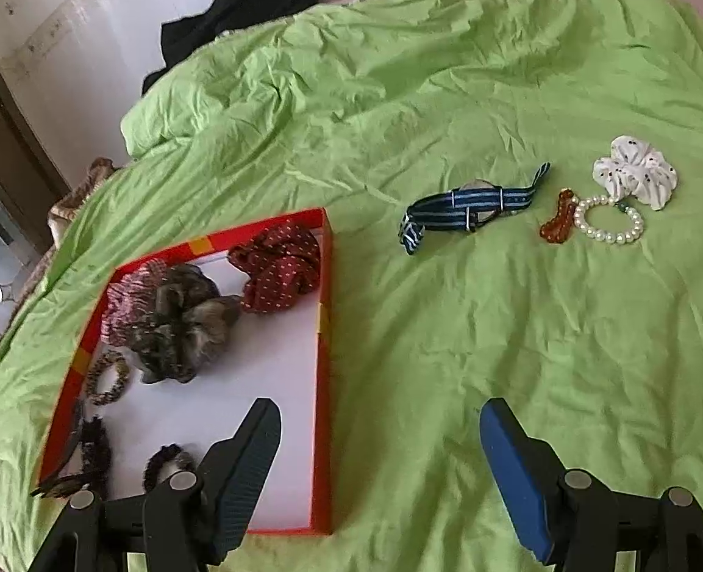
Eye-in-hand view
Q1. Find the white dotted scrunchie. Give the pixel, then the depth in meters.
A1. (635, 174), 0.25 metres

Q2. Is it the brown scrunchie located at (178, 326) or the spot at (467, 104) that's farther from the camera?
A2. the spot at (467, 104)

Q3. The black garment is how far from the camera in meters? Round it.
A3. about 0.55 metres

Q4. Work out how far the spot at (398, 349) is from the spot at (489, 251). Report lengths in meters. Round it.
A4. about 0.11 metres

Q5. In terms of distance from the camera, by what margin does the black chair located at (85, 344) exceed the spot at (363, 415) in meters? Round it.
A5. I don't see the black chair anywhere in the frame.

Q6. How far from the camera would you say the spot at (522, 314) is in meters? Round it.
A6. about 0.23 metres

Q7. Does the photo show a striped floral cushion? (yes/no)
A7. no

